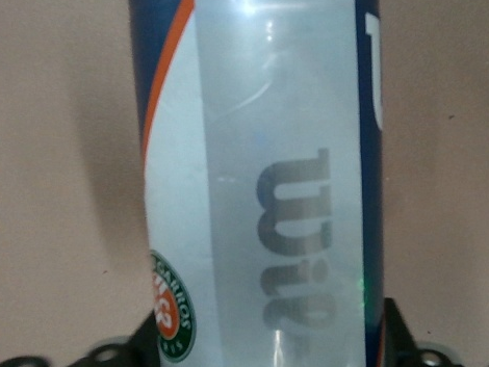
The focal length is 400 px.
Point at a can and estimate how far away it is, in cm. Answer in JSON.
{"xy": [256, 16], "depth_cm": 8.6}
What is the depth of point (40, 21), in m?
0.155
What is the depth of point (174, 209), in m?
0.095
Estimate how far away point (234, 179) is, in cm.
9.2
